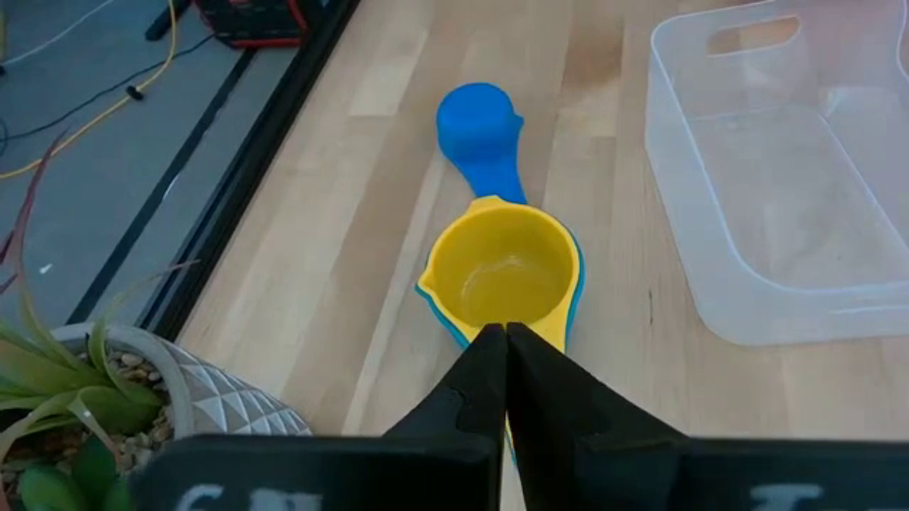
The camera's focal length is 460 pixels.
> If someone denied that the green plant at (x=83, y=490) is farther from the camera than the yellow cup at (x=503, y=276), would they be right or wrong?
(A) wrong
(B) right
(B) right
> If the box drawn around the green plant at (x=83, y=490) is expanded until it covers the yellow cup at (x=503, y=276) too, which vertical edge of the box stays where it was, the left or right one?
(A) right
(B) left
(B) left
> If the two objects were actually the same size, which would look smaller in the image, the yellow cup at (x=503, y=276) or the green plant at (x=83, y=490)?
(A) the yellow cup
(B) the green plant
(A) the yellow cup
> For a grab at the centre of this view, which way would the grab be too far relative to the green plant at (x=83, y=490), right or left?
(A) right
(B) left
(A) right
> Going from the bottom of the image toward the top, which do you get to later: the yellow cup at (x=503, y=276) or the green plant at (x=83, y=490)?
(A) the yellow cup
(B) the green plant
(A) the yellow cup
